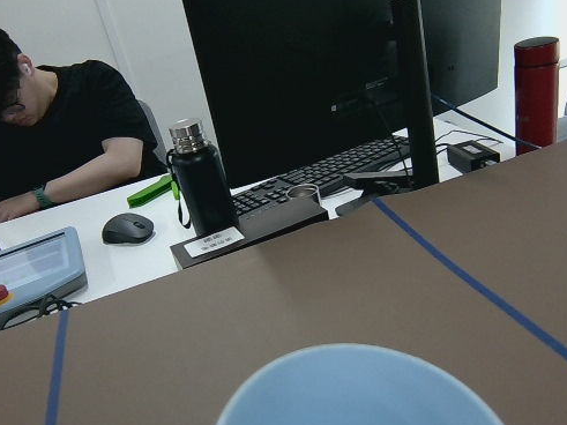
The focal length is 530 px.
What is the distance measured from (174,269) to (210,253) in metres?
0.148

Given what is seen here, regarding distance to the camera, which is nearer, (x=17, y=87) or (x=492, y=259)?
(x=492, y=259)

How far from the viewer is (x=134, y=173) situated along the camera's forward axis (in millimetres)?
1429

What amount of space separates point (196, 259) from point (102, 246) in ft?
1.101

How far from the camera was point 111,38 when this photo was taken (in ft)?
7.250

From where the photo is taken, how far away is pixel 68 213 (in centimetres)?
118.2

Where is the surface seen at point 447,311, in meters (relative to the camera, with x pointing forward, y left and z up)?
(0.472, -0.148, -0.089)

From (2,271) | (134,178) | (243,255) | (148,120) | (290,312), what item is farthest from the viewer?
(148,120)

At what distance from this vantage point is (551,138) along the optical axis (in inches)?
32.28

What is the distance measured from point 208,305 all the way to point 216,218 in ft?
0.833

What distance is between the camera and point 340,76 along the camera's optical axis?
74.9 cm

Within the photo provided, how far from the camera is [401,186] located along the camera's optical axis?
83.9cm

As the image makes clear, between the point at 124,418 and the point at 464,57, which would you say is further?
the point at 464,57

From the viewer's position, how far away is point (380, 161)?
101.9cm

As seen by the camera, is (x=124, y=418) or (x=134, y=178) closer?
(x=124, y=418)

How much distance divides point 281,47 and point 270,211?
0.244 m

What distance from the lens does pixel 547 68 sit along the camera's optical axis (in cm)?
77.0

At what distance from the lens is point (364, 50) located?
0.752m

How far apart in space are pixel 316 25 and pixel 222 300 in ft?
1.256

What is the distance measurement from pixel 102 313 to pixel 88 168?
0.886 metres

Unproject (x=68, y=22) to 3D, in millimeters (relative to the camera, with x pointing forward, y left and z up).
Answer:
(2146, 844, 747)

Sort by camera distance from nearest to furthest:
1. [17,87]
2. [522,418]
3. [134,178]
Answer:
[522,418], [17,87], [134,178]

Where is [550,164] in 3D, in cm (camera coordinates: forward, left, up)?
(68.5, -34.8, 6.3)
